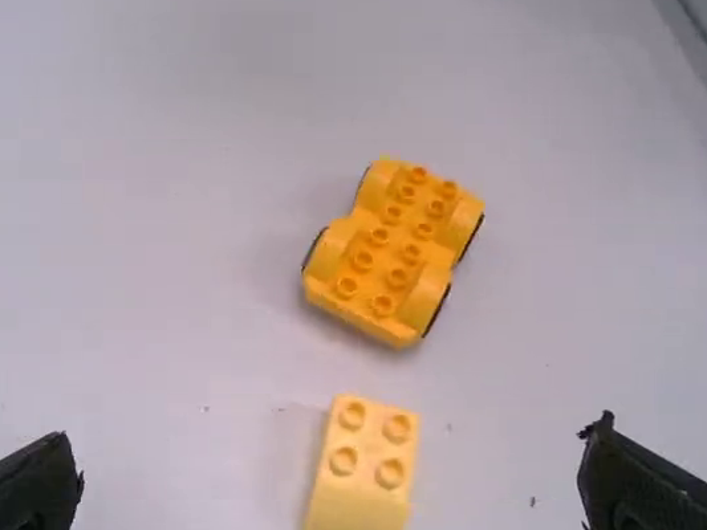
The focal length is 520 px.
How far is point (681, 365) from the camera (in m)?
0.244
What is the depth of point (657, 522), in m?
0.073
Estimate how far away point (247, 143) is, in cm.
28.6
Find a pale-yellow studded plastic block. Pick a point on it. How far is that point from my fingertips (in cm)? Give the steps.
Where the fingertips would meet: at (329, 459), depth: about 9.5 cm
Pale-yellow studded plastic block: at (358, 510), depth: about 17.0 cm
Ahead = object depth - fingertip depth = 17.0 - 9.5 = 7.5 cm
Right of the fingertips: about 1.0 cm
Down from the fingertips: about 4.5 cm
Straight-line distance = sqrt(ahead^2 + right^2 + down^2) = sqrt(7.5^2 + 1.0^2 + 4.5^2) = 8.8 cm
